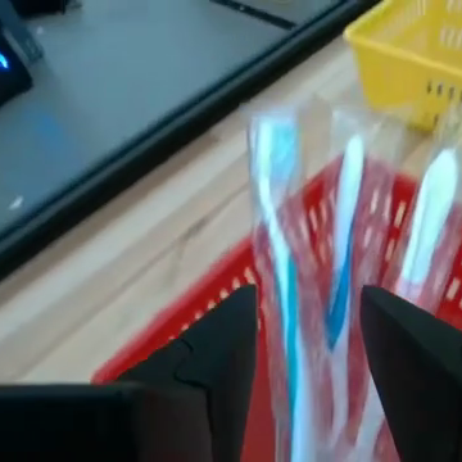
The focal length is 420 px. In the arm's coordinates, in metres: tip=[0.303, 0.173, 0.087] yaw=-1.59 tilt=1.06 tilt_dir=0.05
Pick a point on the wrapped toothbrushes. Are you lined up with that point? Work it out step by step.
Wrapped toothbrushes: at (342, 275)
Where the gripper would land, going straight down: (320, 377)
Offset right in the image ≈ 0.012 m
Offset up in the image ≈ 0.040 m
Image right, in the arm's axes = (cos(yaw), sin(yaw)) = (cos(-1.59), sin(-1.59)) = (-0.019, -1.000)
Image up, in the arm's axes = (-sin(yaw), cos(yaw)) = (1.000, -0.019)
Move = offset right · image right + offset up · image up = 0.012 · (-0.019, -1.000) + 0.040 · (1.000, -0.019) = (0.040, -0.013) m
New position = tip + move = (0.303, 0.173) + (0.040, -0.013) = (0.343, 0.160) m
Length of the move = √(0.040² + (-0.013)²) = 0.042 m
Lined up (within 0.02 m)? 0.042 ≥ 0.02, so no
